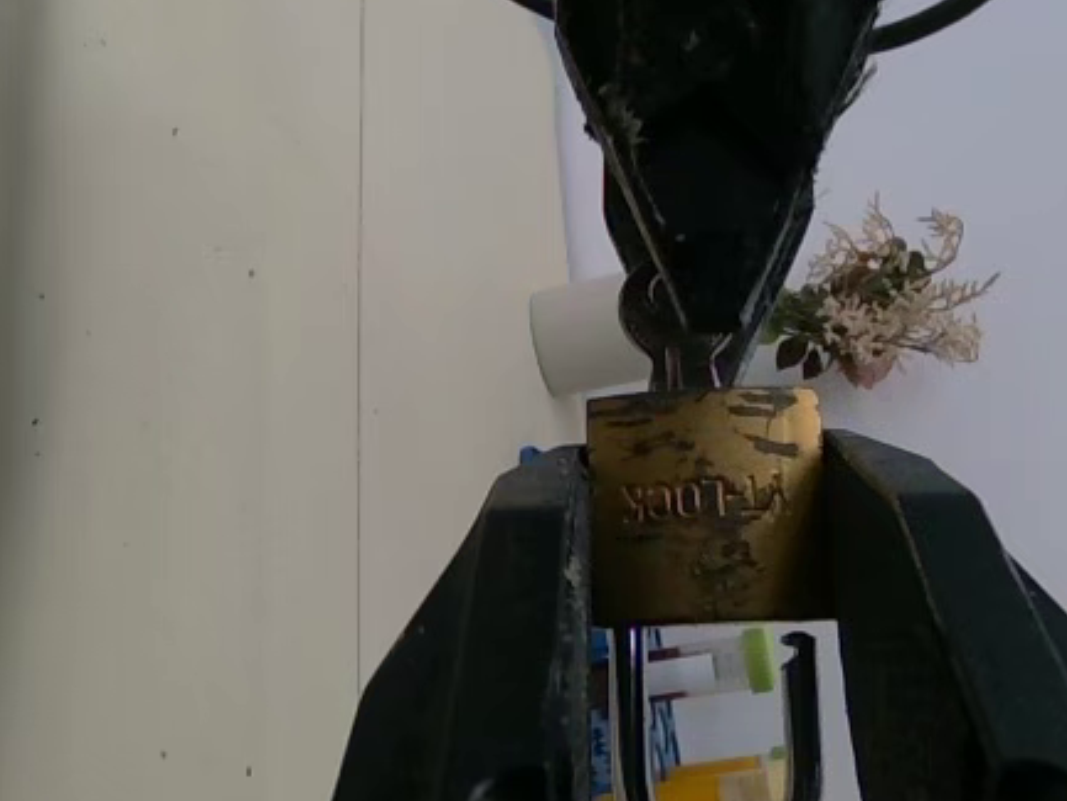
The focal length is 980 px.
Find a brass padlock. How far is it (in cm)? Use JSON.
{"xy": [703, 506], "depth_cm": 9.6}
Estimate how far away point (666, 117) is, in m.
0.093
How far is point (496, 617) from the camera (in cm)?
6.9
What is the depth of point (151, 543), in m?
0.237
